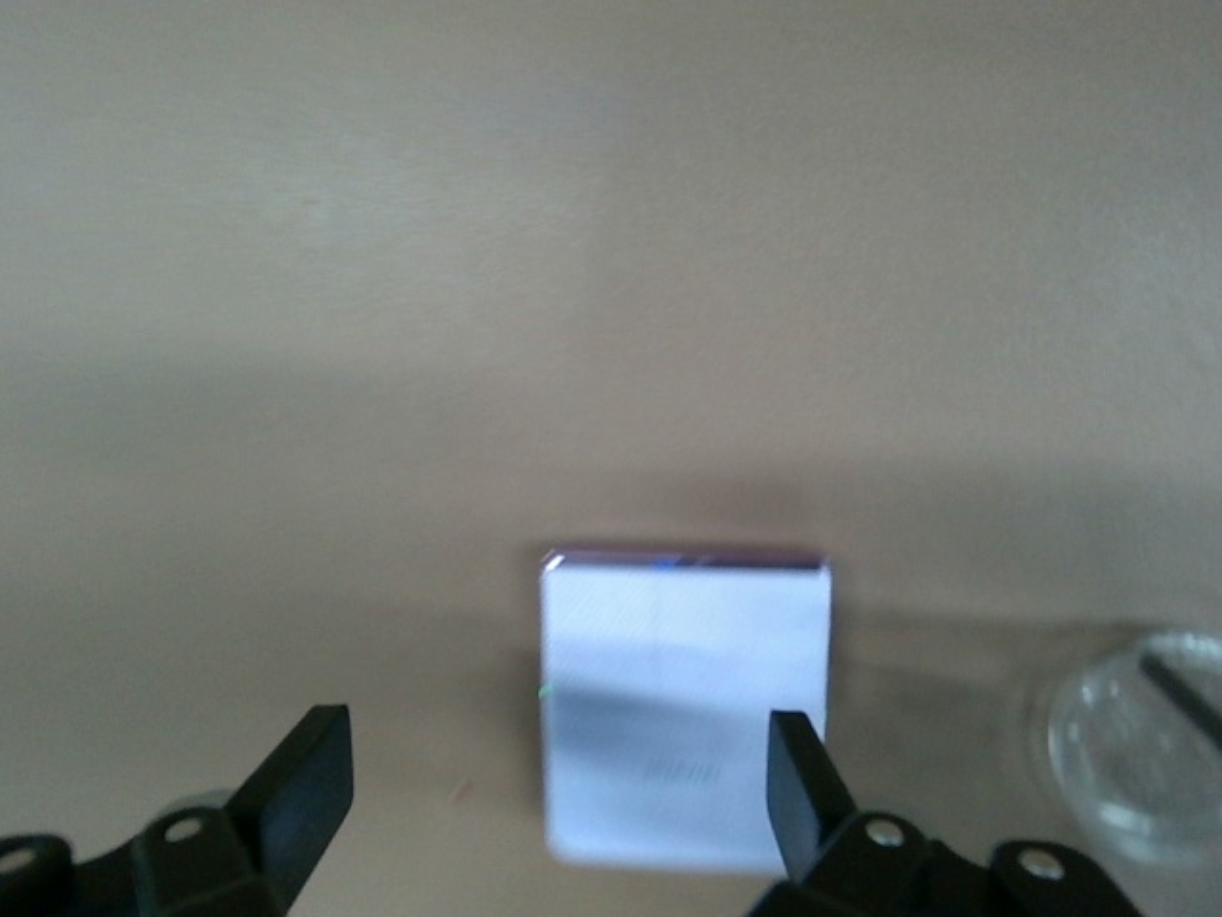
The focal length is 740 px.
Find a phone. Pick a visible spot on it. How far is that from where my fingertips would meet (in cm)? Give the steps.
Where the fingertips would meet: at (567, 730), depth ~ 16.4 cm
Phone: at (673, 648), depth ~ 19.2 cm
Ahead = object depth - fingertip depth = 19.2 - 16.4 = 2.8 cm
Right of the fingertips ~ 2.6 cm
Down from the fingertips ~ -1.1 cm
Total distance = sqrt(ahead**2 + right**2 + down**2) = sqrt(2.8**2 + 2.6**2 + (-1.1)**2) = 4.0 cm
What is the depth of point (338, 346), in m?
0.209
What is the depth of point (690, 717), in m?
0.195
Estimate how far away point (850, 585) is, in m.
0.200
